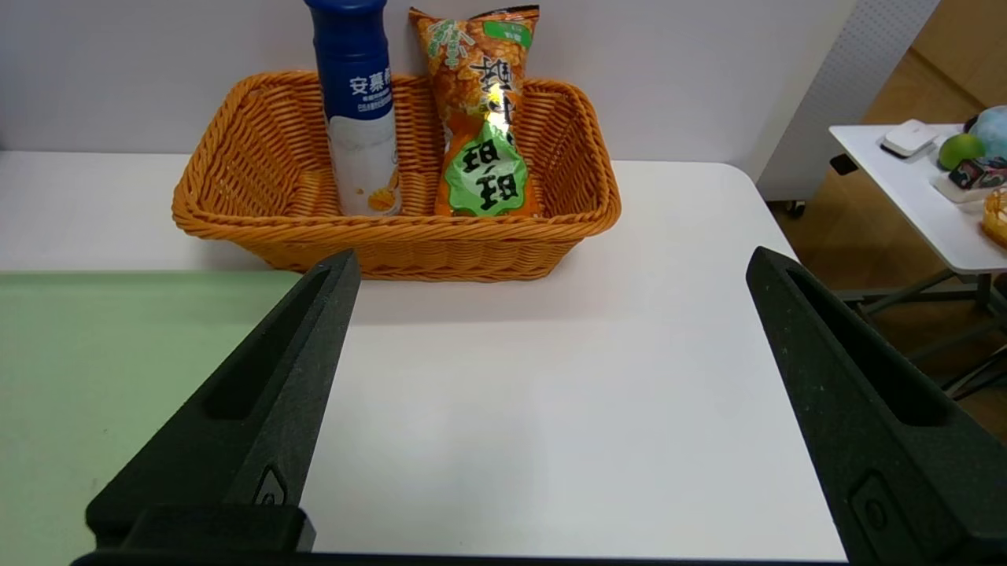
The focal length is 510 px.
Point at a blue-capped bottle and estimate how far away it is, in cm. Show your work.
Pixel: (351, 42)
Edges: (324, 109), (393, 104)
Span in the image = √((393 − 324)² + (109 − 104)²) = 69 px
Real span ≈ 4.5 cm
Distance from the camera = focal length × real span / span in the image = 510 × 4.5 / 69 = 33.3 cm
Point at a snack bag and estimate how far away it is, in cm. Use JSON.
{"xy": [473, 48], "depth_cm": 37.6}
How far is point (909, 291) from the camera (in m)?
1.34
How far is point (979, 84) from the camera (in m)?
2.31
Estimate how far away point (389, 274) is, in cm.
39.7
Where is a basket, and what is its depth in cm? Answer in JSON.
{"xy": [256, 201], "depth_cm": 40.2}
